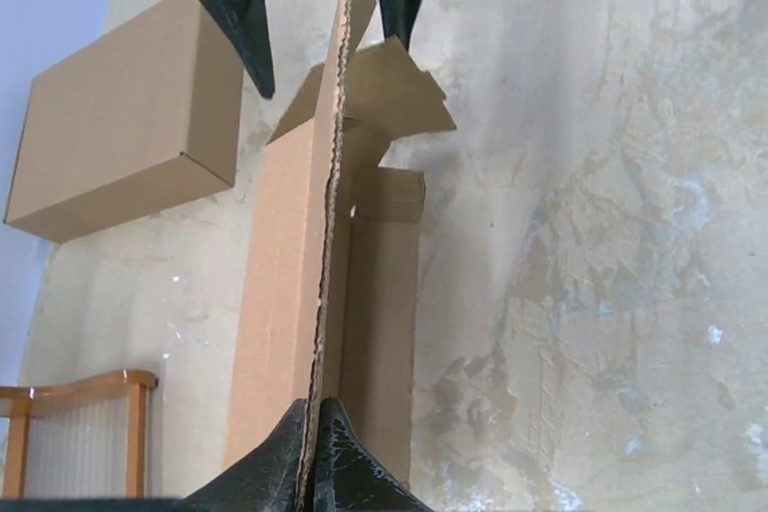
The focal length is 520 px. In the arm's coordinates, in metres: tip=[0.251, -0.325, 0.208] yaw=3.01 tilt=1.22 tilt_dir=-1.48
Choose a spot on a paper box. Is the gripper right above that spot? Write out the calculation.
Paper box: at (130, 137)
Going straight down, the gripper lands at: (497, 457)
Error right in the image: about -0.274 m
Error up in the image: about 0.280 m
Image right, in the arm's axes = (cos(yaw), sin(yaw)) = (cos(3.01), sin(3.01)) = (-0.991, 0.131)
Image up, in the arm's axes = (-sin(yaw), cos(yaw)) = (-0.131, -0.991)
Move = error right * image right + error up * image up = -0.274 * (-0.991, 0.131) + 0.280 * (-0.131, -0.991) = (0.235, -0.313) m
New position = tip + move = (0.251, -0.325) + (0.235, -0.313) = (0.486, -0.638) m
Distance to move = sqrt(0.235^2 + (-0.313)^2) = 0.391 m
Lined up (within 0.02 m)? 0.391 >= 0.02, so no
